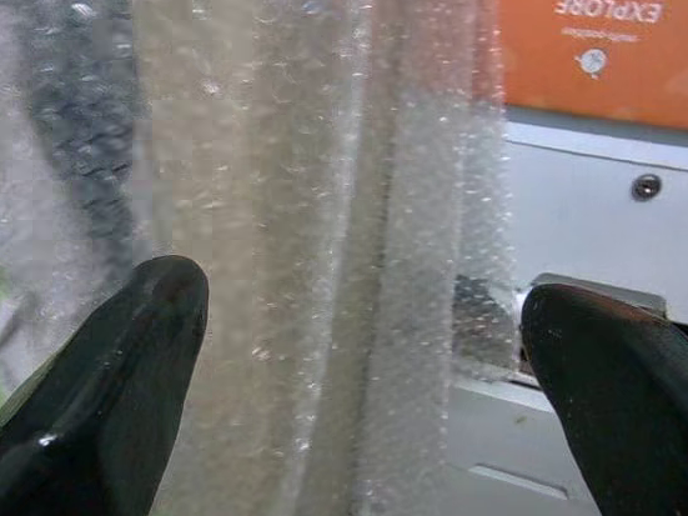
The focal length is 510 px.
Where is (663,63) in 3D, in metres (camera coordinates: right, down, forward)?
(0.224, -0.137, 0.360)

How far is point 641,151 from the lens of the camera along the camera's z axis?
0.404m

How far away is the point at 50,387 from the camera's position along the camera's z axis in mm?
60

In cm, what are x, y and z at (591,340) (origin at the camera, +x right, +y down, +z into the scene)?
(3.9, 1.3, 8.1)

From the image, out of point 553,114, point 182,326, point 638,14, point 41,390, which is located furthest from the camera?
point 553,114

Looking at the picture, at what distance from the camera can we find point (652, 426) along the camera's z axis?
6.6 cm

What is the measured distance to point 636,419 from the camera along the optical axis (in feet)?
0.226

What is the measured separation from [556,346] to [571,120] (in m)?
0.361

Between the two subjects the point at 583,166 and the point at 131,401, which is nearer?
the point at 131,401

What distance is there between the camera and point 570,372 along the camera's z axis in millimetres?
87

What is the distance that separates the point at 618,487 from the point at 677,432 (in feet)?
0.054

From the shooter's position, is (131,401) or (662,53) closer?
(131,401)

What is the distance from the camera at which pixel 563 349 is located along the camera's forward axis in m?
0.089

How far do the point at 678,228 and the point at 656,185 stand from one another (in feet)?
0.148

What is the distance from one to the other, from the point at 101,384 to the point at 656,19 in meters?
0.413

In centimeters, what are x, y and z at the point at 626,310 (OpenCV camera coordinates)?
(4.4, 0.8, 8.0)

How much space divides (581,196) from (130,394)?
43.6cm

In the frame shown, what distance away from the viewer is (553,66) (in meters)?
0.376

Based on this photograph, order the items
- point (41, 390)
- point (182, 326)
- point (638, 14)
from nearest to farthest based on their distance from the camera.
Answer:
point (41, 390), point (182, 326), point (638, 14)

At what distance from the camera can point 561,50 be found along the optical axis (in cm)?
36.9

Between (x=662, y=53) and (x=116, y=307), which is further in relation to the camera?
(x=662, y=53)

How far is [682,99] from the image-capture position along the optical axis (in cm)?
37.0

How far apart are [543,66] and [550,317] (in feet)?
1.108
